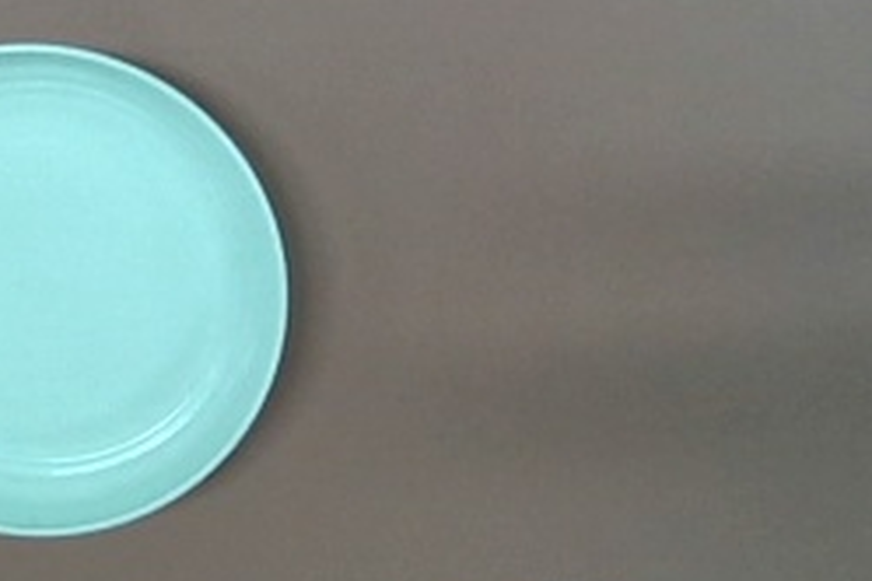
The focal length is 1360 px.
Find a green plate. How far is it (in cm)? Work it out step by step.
Location: (33, 285)
Endpoints: (35, 47), (35, 537)
Size in the image = 537 − 47 = 490 px
Actual size ≈ 19.8 cm
Depth = focal length × actual size ÷ size in the image = 1360 × 19.8 ÷ 490 = 55.0 cm
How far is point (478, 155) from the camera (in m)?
0.545
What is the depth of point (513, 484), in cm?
56.5
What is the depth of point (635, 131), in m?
0.543
